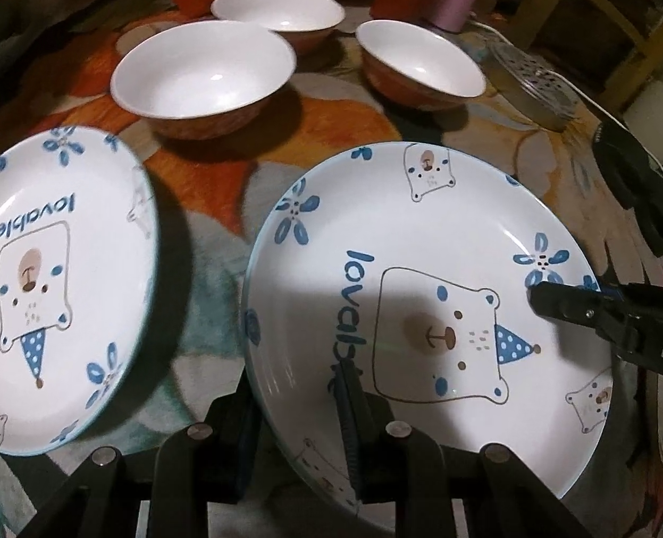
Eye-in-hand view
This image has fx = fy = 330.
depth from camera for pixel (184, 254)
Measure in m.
0.166 m
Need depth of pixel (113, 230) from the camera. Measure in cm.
15.0 cm
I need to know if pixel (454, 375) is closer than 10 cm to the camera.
no
